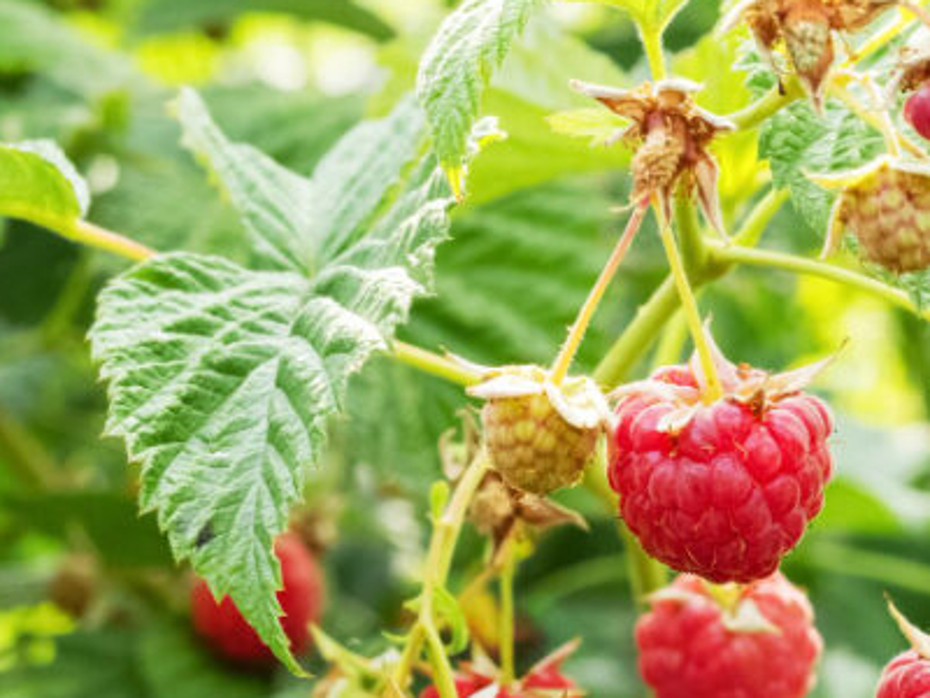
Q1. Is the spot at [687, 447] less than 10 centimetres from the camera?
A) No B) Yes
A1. A)

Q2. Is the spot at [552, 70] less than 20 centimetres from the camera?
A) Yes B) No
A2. B)

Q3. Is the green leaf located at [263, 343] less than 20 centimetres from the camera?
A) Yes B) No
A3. B)

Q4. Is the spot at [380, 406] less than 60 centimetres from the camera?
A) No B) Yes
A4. B)

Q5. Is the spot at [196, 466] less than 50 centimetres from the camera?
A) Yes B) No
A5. A)

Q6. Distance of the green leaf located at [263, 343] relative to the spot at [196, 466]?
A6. 17 millimetres

